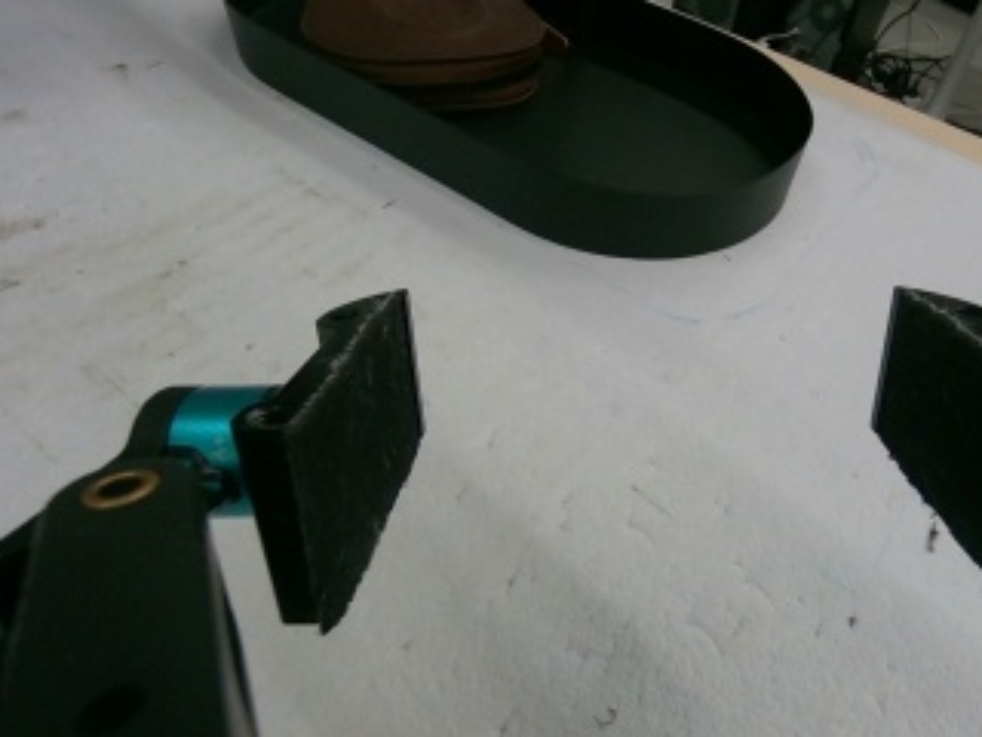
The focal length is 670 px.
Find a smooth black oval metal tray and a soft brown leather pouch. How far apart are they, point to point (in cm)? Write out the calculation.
Smooth black oval metal tray: pixel (636, 164), depth ≈ 29.6 cm
Soft brown leather pouch: pixel (449, 50), depth ≈ 28.6 cm
Offset across the image ≈ 9.3 cm
Depth offset = 29.6 - 28.6 = 1.0 cm
Total distance = sqrt(offset across the image^2 + depth offset^2) = sqrt(9.3^2 + 1.0^2) = 9.4 cm
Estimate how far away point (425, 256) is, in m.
0.24
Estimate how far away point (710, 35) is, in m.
0.33
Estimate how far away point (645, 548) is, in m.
0.18
